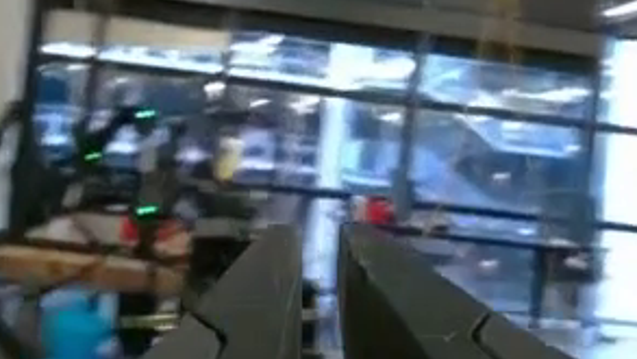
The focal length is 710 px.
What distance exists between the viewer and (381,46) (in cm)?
490.0

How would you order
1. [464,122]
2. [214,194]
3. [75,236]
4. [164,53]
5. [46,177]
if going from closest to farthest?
[214,194]
[75,236]
[46,177]
[164,53]
[464,122]

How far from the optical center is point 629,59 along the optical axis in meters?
5.197

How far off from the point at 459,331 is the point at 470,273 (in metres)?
5.153

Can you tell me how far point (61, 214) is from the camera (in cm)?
217.9

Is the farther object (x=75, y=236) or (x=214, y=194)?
(x=75, y=236)

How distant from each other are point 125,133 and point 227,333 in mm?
2130

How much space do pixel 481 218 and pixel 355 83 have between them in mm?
1298

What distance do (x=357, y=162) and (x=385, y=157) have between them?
0.664 ft

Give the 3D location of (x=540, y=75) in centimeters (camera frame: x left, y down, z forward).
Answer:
(-156.4, -74.9, 512.6)

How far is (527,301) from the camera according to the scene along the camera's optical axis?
203.49 inches

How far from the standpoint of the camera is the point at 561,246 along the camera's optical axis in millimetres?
5197

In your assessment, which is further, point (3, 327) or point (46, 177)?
point (46, 177)

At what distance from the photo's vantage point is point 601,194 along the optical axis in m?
5.223

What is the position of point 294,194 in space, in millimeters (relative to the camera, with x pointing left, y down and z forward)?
(172, 96, 4778)

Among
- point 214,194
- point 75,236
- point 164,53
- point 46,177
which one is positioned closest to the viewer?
point 214,194

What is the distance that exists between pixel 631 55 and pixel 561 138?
0.784 meters

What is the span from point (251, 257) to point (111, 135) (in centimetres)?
209.9

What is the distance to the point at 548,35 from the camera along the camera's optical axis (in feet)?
16.481

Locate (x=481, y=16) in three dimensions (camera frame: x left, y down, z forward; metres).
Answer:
(-1.122, -1.140, 4.962)

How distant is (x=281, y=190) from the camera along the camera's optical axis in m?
4.756

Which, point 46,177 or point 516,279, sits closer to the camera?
point 46,177

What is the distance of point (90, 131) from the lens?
2.058 m
